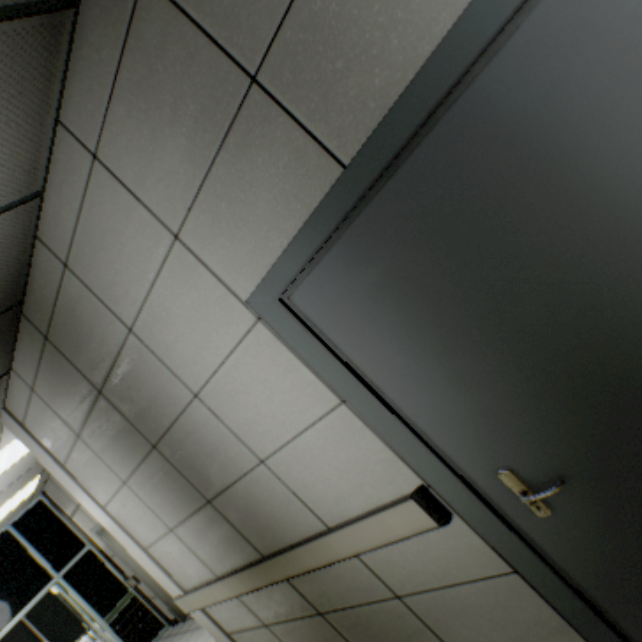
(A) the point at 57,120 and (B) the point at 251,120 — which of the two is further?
(A) the point at 57,120

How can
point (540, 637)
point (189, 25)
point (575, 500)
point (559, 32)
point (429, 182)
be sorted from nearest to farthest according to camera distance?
point (559, 32) < point (429, 182) < point (189, 25) < point (575, 500) < point (540, 637)

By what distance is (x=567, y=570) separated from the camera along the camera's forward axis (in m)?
2.16

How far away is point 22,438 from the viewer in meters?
4.72

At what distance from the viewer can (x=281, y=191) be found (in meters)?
1.93

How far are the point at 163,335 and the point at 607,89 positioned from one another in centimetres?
216

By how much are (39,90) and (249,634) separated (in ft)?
13.3

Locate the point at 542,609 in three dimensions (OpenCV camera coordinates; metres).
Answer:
(0.90, 1.19, 2.38)

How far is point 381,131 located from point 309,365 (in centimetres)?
102

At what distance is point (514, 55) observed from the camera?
4.40ft

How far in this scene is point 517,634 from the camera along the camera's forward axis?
8.41 ft

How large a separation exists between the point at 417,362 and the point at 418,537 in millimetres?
1004

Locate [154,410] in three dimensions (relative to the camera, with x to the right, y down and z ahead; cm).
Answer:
(-98, 52, 326)

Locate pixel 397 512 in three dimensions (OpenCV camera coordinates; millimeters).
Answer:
(323, 824, 2458)

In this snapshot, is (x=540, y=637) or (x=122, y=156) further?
(x=540, y=637)

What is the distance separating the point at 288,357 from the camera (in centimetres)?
237

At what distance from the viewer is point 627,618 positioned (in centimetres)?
213

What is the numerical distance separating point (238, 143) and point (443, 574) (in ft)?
6.80

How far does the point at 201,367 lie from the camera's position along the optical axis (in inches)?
109

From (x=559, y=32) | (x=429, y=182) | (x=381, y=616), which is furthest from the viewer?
(x=381, y=616)

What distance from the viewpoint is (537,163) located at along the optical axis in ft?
4.74

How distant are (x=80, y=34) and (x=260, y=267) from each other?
1.07 m

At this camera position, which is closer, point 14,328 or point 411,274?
point 411,274
